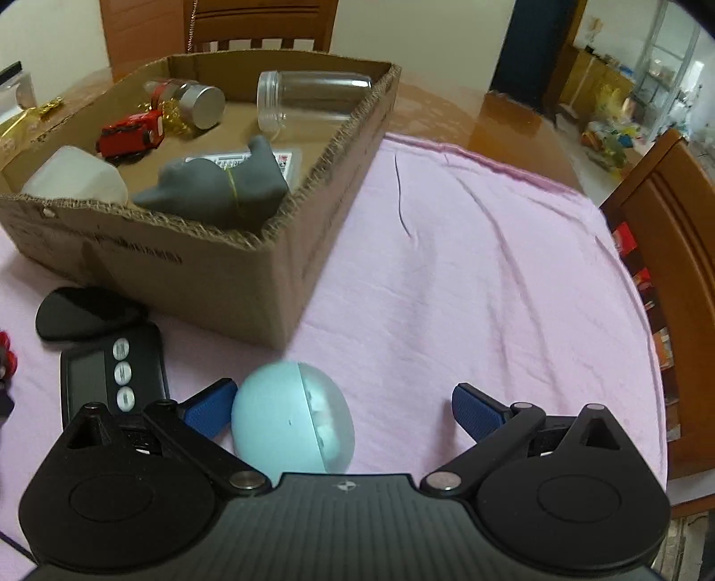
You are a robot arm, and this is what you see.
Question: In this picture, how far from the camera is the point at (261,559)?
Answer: 3.7 centimeters.

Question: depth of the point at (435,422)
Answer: 14.7 centimeters.

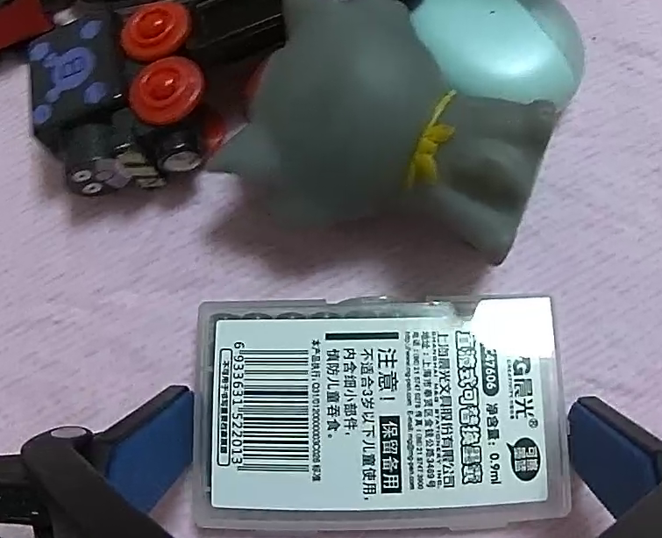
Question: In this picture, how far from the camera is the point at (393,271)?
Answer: 16.5 centimeters.

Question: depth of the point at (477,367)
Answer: 13.7 centimeters.

